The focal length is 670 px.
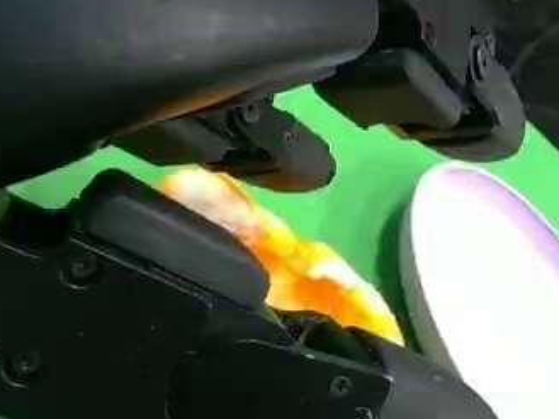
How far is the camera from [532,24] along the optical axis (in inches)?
36.70

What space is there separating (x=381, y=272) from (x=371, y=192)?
51 millimetres

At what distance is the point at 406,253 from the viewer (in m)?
0.29

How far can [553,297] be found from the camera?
15.39 inches

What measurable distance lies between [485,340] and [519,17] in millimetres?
743

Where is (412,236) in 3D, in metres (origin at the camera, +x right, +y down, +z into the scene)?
(0.058, 0.012, 0.289)

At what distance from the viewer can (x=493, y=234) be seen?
14.91 inches

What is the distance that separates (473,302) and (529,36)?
0.73m

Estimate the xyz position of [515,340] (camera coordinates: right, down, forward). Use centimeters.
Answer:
(12.6, 7.0, 34.2)

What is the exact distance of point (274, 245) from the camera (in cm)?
23.0

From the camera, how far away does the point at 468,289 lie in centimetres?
33.8

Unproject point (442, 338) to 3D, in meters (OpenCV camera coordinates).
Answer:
(0.065, 0.052, 0.262)

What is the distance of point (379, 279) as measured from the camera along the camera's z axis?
0.30 m

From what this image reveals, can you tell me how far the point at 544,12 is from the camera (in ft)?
3.01

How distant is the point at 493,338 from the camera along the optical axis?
1.078ft
